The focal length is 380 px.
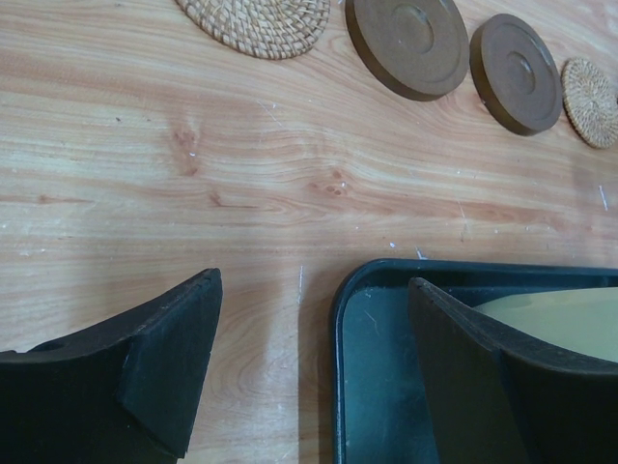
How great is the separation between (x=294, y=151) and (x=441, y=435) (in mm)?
168

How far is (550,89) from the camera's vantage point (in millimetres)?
345

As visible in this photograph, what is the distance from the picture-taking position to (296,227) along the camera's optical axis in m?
0.219

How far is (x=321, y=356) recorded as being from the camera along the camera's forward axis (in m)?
0.213

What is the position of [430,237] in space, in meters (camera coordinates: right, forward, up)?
(0.081, 0.263, -0.001)

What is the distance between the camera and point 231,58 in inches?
8.55

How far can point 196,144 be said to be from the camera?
200 mm

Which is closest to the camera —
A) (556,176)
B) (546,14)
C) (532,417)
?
(532,417)

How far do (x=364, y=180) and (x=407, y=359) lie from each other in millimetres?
117

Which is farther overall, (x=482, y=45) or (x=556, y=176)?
(x=556, y=176)

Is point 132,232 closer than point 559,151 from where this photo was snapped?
Yes

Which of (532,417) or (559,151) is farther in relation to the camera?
(559,151)

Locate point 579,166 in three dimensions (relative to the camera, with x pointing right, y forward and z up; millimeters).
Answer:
(260, 365, 67)

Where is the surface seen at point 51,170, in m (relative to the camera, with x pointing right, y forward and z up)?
(-0.119, 0.169, 0.029)

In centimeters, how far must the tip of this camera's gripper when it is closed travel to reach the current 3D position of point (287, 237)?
7.0

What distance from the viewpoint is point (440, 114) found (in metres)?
0.289

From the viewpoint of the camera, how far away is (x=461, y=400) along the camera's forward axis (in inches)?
3.67

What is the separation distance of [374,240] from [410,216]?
0.037 metres

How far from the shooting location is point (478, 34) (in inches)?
12.37

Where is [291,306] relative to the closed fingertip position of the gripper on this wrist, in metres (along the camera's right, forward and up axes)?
(-0.012, 0.060, -0.021)

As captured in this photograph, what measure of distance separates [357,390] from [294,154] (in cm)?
14.3

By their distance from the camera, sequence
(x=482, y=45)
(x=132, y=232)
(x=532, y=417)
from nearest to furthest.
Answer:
(x=532, y=417) → (x=132, y=232) → (x=482, y=45)

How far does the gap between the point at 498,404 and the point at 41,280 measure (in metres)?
0.178

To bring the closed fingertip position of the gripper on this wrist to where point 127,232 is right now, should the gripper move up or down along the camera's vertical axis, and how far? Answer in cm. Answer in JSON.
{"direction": "up", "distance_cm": 2.0}

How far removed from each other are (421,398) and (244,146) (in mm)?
189

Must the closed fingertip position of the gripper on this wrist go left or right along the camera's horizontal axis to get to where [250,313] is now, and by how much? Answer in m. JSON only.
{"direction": "left", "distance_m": 0.033}

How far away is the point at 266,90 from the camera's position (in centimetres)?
22.4
